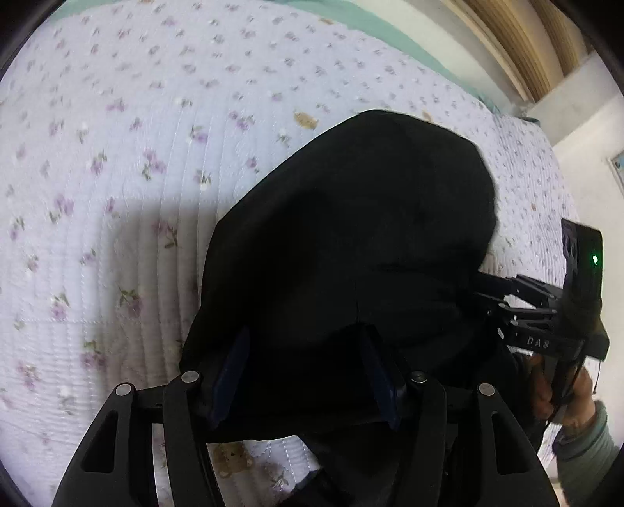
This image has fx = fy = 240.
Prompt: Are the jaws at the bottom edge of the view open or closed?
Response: Open, with the fingers apart

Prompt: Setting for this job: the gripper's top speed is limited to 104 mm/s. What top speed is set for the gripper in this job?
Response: The gripper's top speed is set to 104 mm/s.

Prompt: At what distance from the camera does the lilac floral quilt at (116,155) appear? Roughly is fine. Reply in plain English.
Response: The lilac floral quilt at (116,155) is at a depth of 10 centimeters.

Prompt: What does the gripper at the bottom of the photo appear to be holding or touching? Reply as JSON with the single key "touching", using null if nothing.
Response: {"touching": "black fabric"}

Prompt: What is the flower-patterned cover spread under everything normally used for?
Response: It is normally used to cover a bed and keep a person warm.

